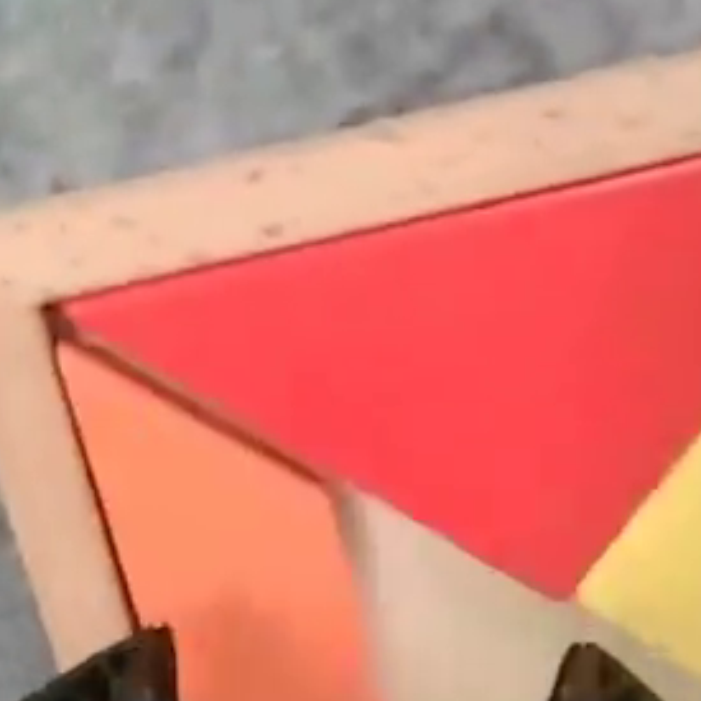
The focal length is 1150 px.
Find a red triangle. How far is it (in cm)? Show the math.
Position in the image: (508, 363)
Endpoints: (507, 202), (589, 565)
Size in pixels = √((589 - 507)² + (565 - 202)²) = 372 px
Actual size ≈ 4.8 cm
Distance = focal length · actual size / size in pixels = 1150 · 4.8 / 372 = 14.8 cm
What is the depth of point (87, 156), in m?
0.133
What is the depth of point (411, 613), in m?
0.155
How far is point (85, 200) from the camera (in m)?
0.128
